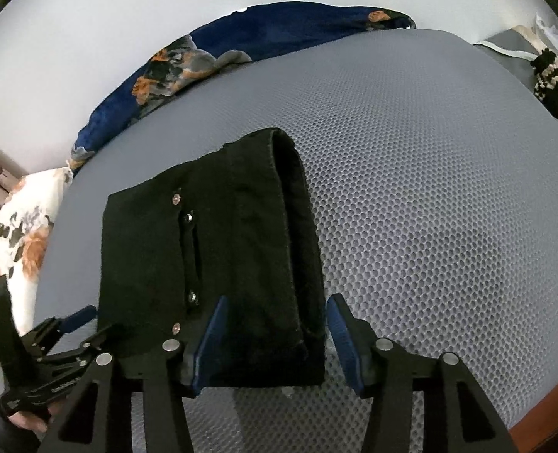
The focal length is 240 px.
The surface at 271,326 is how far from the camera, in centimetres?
12.8 centimetres.
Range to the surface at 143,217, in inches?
8.5 inches.
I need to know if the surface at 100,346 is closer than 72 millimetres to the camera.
No.
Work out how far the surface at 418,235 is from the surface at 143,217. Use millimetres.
252 millimetres.
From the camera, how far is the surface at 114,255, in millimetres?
223 millimetres.
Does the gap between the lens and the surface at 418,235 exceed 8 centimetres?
Yes.
